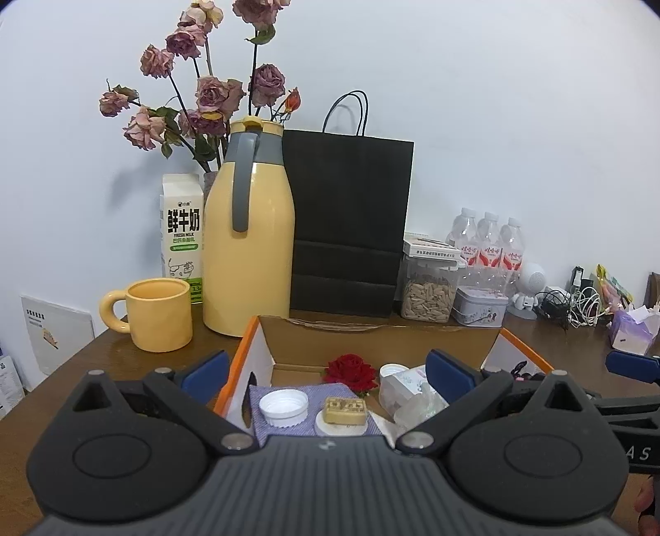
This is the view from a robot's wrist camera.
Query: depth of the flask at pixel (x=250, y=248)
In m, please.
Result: 0.400
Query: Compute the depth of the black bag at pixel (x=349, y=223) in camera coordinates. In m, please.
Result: 0.538
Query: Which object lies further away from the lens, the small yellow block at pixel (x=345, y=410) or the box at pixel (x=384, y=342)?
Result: box
